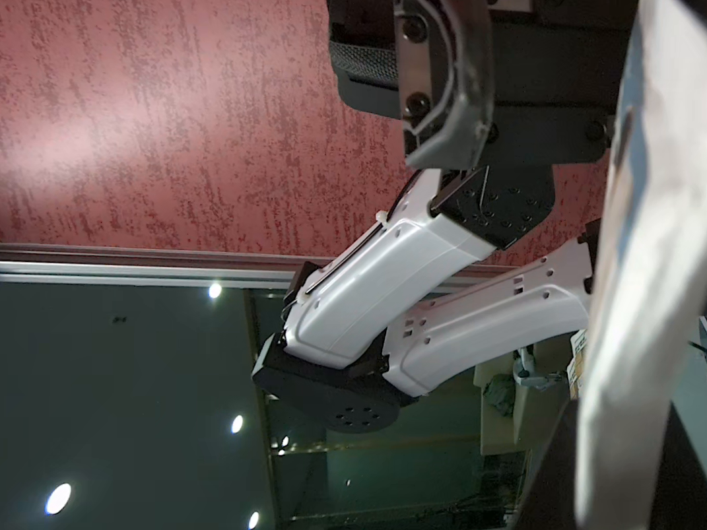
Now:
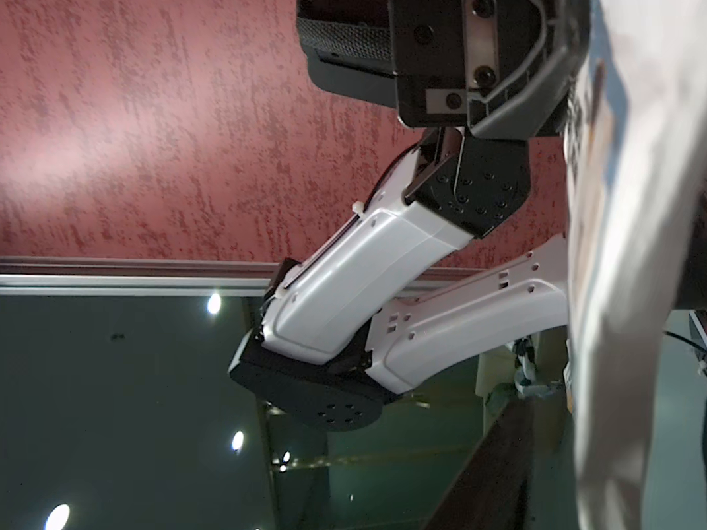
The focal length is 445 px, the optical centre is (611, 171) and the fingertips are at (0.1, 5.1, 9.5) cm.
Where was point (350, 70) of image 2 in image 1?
[378, 88]
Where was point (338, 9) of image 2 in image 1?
[368, 32]
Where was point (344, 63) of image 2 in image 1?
[373, 82]
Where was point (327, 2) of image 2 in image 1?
[357, 25]
